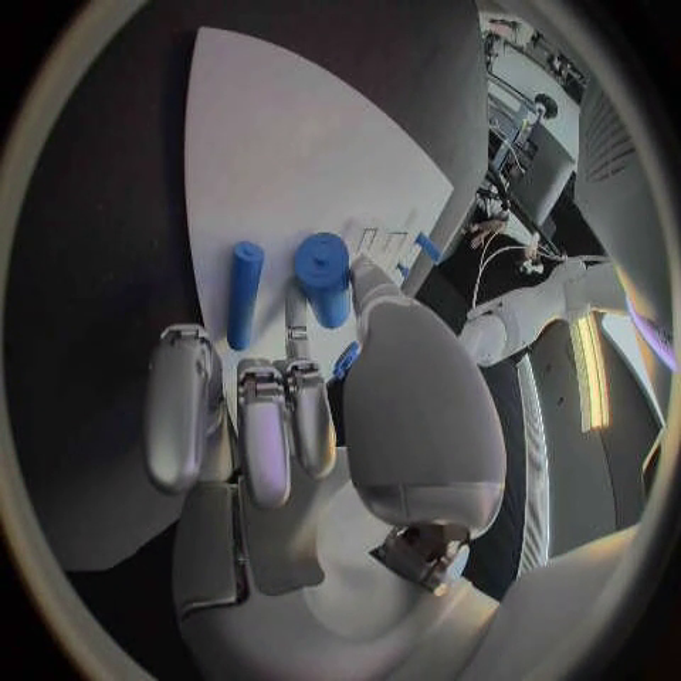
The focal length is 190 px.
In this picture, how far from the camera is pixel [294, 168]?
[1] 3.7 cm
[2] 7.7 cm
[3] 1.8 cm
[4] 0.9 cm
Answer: 2
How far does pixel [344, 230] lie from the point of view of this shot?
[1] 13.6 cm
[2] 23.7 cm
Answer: 1
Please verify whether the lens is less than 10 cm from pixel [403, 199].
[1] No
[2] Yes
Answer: 1
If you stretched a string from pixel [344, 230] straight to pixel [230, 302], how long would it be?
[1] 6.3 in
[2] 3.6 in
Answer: 2
